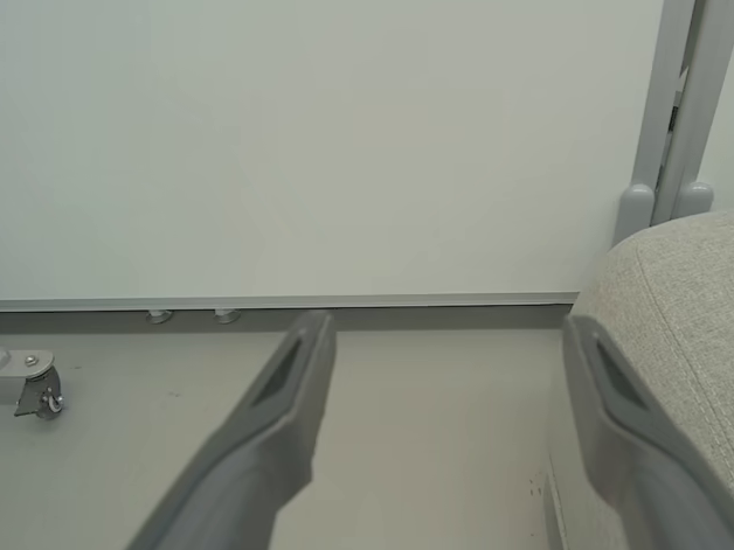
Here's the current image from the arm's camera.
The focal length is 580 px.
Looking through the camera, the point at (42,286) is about 86.5 cm away.
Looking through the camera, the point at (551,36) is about 57.8 cm away.
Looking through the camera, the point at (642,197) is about 66.5 cm away.
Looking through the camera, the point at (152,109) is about 68.1 cm away.
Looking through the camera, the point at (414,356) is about 79.5 cm away.
